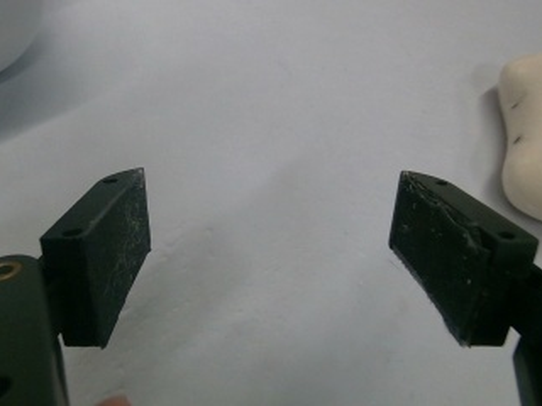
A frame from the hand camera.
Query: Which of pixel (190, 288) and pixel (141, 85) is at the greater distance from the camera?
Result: Pixel (141, 85)
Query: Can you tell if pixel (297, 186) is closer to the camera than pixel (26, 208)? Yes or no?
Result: No
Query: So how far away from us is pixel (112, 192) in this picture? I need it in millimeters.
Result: 87 mm
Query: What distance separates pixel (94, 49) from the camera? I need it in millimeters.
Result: 164 mm
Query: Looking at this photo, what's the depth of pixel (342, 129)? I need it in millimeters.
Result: 177 mm
